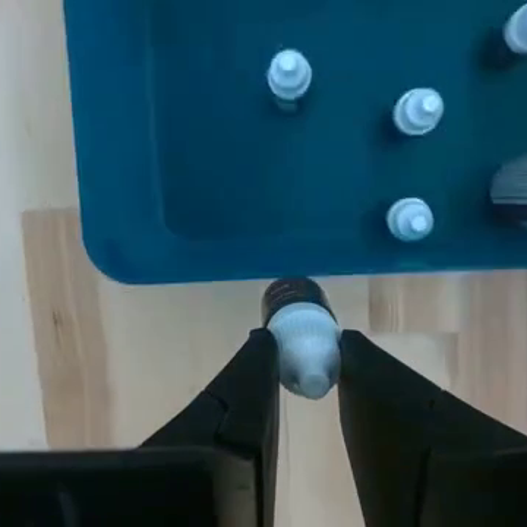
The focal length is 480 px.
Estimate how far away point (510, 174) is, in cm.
20.5
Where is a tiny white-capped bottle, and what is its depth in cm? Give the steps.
Location: (290, 66)
Opposite edges: (267, 80), (311, 80)
Apparent size = 311 - 267 = 44 px
Real size ~ 1.8 cm
Distance = focal length * real size / apparent size = 480 * 1.8 / 44 = 19.6 cm
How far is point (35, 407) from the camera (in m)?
0.27
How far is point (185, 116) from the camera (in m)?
0.24
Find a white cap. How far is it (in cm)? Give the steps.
Location: (420, 104)
Opposite edges: (393, 111), (442, 111)
Apparent size = 442 - 393 = 49 px
Real size ~ 2.0 cm
Distance = focal length * real size / apparent size = 480 * 2.0 / 49 = 19.6 cm
